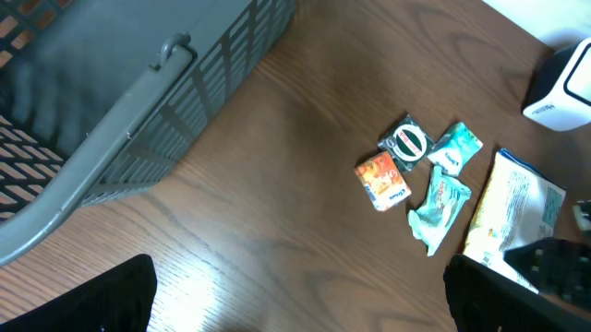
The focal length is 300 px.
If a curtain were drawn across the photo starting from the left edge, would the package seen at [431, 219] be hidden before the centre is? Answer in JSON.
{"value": "no"}

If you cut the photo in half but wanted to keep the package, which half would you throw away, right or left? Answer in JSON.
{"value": "left"}

